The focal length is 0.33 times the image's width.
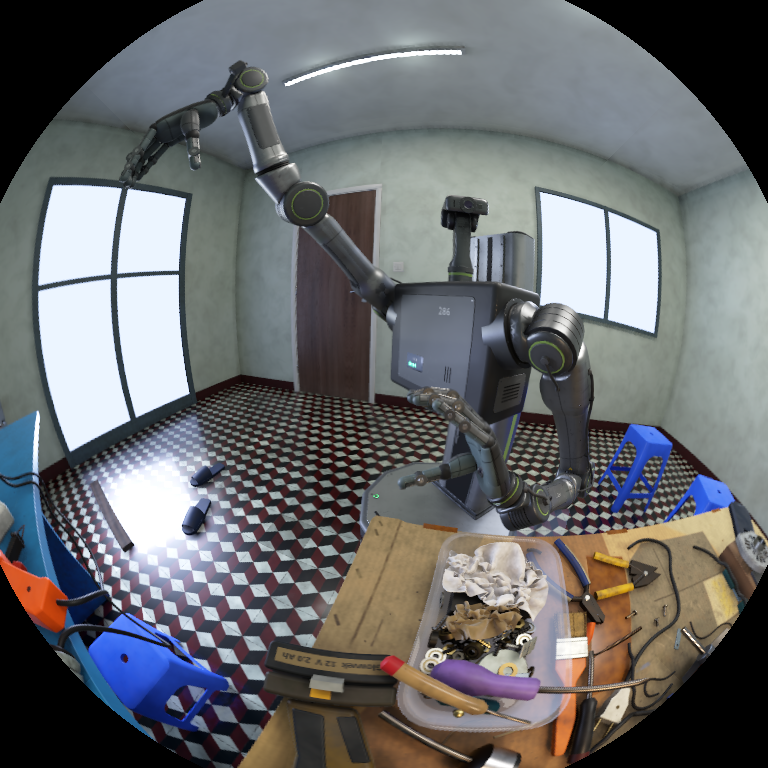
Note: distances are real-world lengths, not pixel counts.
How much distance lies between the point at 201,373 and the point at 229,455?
4.380ft

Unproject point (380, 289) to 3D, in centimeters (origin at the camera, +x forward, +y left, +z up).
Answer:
(66.1, 0.9, 25.6)

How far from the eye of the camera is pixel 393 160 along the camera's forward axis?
167.5cm

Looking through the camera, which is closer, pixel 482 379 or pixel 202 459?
pixel 482 379

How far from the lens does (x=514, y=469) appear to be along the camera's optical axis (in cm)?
141.9

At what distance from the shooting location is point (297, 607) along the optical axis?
605 mm

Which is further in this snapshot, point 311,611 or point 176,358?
point 176,358

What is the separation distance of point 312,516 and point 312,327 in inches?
70.49

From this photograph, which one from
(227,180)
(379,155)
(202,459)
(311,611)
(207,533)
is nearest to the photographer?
(311,611)

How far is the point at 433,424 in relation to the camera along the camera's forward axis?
6.645ft

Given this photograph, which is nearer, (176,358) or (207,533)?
(207,533)

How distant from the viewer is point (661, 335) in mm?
1394

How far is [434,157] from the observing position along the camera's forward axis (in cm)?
158.0

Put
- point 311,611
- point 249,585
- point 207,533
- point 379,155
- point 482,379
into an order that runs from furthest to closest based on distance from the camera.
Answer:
point 379,155, point 207,533, point 249,585, point 311,611, point 482,379

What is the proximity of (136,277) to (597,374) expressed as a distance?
13.414ft

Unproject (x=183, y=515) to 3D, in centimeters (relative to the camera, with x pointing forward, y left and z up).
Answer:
(87.4, 99.5, -65.3)

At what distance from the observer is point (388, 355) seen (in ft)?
7.363

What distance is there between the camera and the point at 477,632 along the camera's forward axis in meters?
0.131

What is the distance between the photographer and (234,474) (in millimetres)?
1259

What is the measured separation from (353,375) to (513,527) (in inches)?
83.91

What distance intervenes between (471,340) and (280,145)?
56.4 centimetres

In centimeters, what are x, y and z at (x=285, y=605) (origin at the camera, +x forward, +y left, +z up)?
(60.3, 34.1, -76.7)

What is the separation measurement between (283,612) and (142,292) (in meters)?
2.436
